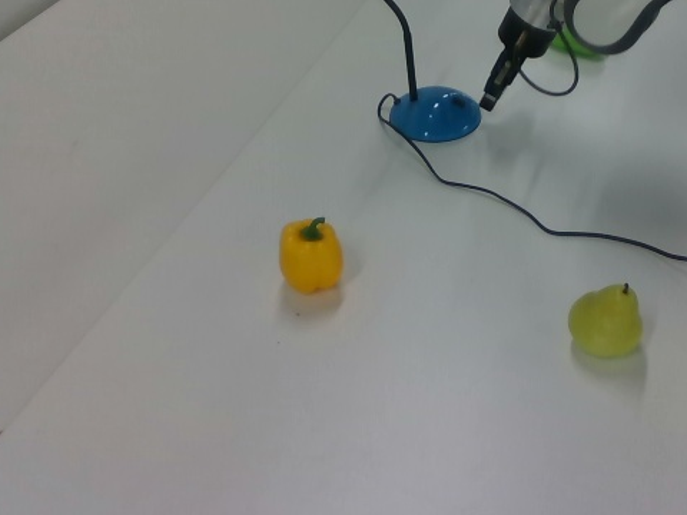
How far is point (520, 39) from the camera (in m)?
1.173
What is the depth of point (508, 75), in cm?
121.8
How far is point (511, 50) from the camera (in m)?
1.188
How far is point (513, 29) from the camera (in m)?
1.173
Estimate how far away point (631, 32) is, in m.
1.003
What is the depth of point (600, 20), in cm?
100.1
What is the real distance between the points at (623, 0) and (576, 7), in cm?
5.7
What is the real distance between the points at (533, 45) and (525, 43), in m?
0.010
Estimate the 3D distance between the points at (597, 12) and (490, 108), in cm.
32.2
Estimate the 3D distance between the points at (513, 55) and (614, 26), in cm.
21.4
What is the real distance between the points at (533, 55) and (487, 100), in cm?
11.9
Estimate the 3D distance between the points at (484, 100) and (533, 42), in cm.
14.2
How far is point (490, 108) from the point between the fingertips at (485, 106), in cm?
1.2
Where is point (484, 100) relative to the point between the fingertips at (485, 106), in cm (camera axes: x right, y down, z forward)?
-0.4, -0.7, -2.2
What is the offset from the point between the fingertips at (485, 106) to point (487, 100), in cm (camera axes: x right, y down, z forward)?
0.0, -0.7, -2.4
